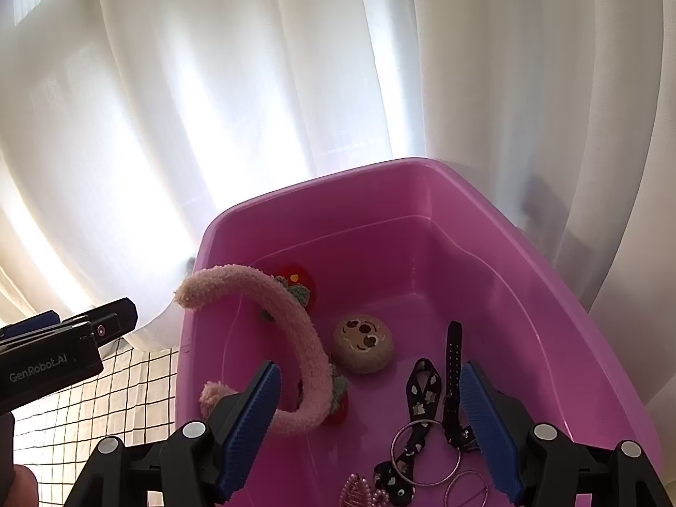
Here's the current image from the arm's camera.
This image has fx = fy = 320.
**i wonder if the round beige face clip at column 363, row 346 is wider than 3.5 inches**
No

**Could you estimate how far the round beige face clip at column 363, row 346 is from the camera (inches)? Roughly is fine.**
I'd say 14 inches.

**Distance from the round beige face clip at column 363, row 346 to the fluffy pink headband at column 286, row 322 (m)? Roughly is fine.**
Close to 0.09 meters.

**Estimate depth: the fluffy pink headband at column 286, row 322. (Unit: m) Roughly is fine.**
Maybe 0.30 meters.

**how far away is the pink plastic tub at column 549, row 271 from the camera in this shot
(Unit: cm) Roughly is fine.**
Approximately 20 centimeters.

